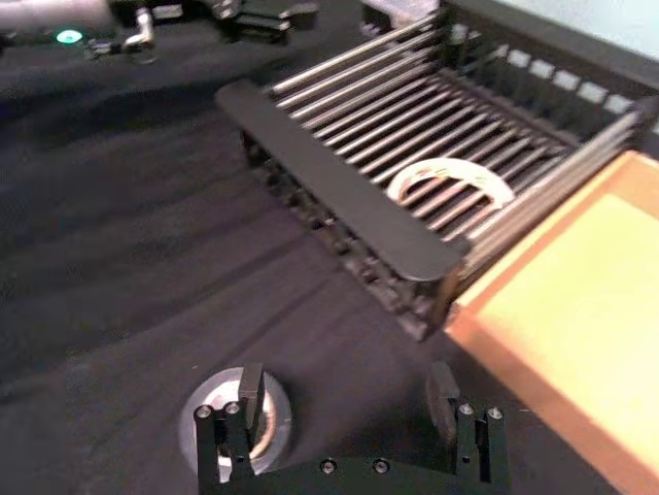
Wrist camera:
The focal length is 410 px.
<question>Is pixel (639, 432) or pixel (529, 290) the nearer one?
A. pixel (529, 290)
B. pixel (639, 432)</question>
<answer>B.</answer>
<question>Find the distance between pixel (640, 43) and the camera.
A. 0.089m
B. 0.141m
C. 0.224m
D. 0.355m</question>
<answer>D.</answer>
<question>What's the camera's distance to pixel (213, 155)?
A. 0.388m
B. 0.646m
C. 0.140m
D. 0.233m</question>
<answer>A.</answer>
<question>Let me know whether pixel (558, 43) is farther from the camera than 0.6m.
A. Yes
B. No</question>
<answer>B.</answer>
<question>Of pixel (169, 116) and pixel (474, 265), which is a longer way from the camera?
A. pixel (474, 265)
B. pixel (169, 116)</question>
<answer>B.</answer>
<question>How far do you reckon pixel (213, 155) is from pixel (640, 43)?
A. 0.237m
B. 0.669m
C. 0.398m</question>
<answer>C.</answer>
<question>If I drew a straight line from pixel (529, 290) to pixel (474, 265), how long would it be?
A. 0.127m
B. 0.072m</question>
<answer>B.</answer>
